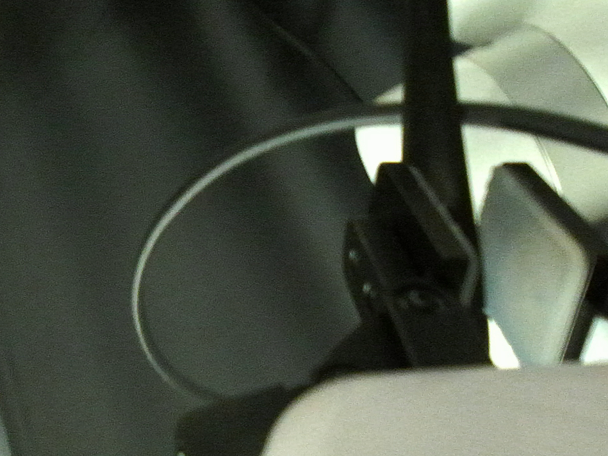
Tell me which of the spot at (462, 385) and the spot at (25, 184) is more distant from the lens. The spot at (25, 184).
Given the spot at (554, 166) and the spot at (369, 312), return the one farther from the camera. The spot at (554, 166) is farther.
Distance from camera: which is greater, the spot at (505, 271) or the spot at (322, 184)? The spot at (322, 184) is more distant.
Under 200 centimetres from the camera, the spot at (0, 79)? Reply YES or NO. YES
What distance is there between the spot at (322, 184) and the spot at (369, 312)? Roughly 62.6 centimetres in a straight line.
